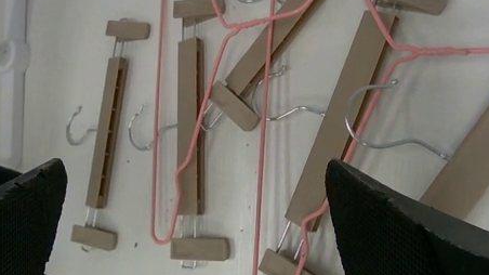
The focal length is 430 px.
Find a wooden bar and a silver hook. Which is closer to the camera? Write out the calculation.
Wooden bar: at (116, 71), depth: about 52.7 cm
Silver hook: at (359, 92), depth: about 31.9 cm
Comparison: 31.9 < 52.7
Closer: silver hook
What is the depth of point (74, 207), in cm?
55.0
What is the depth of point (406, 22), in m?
0.342
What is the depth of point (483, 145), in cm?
28.3
